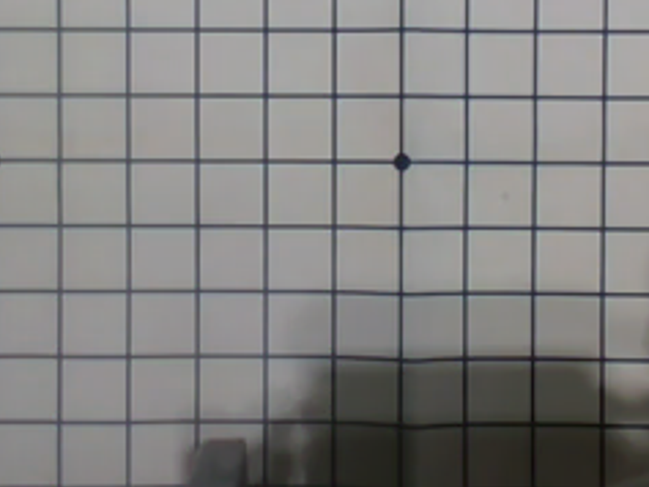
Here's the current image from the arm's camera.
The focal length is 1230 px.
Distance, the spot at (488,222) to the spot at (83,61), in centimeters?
15.0 cm
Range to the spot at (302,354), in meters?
0.432 m
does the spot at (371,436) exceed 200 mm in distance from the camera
yes
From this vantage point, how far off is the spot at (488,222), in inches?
16.9 in
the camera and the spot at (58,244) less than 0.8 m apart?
yes
